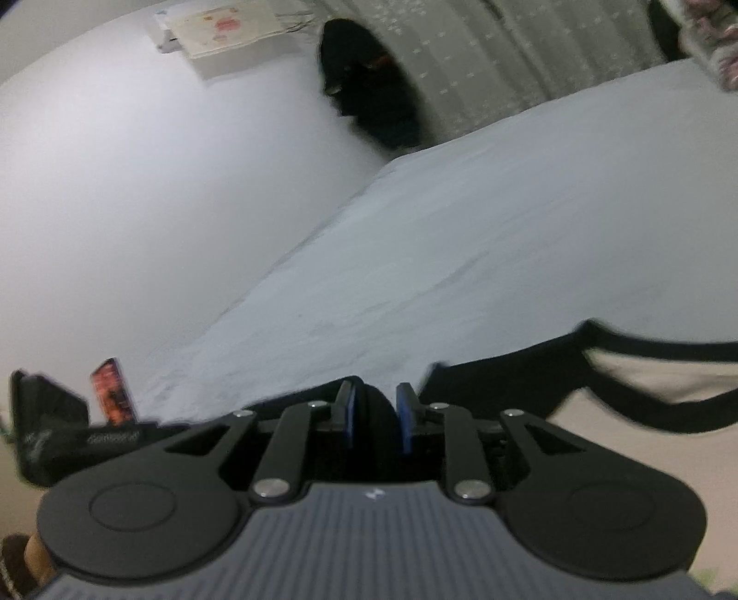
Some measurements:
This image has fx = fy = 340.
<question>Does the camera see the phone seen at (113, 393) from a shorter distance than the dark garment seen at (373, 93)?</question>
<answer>Yes.</answer>
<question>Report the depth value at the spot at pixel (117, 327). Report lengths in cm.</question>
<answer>Approx. 132.7 centimetres.</answer>
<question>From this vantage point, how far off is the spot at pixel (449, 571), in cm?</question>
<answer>Approx. 3.7 centimetres.</answer>
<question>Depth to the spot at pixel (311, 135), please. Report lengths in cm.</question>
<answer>Approx. 204.7 centimetres.</answer>
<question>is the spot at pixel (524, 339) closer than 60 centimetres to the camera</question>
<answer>Yes.</answer>
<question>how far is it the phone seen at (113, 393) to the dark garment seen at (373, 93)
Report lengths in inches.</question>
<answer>Approx. 90.0 inches.</answer>
